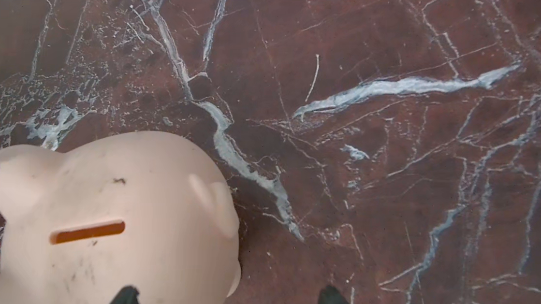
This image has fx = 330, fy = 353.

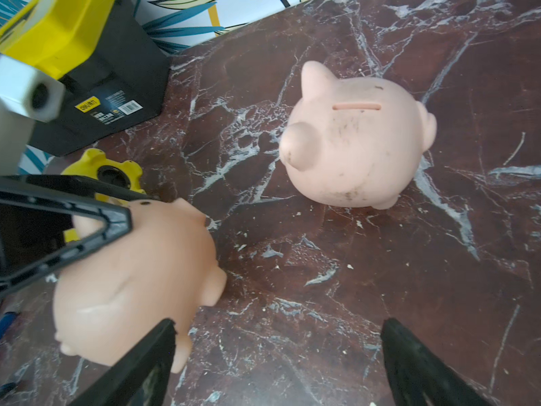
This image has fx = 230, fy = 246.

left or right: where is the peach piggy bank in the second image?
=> left
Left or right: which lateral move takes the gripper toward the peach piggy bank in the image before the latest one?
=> left
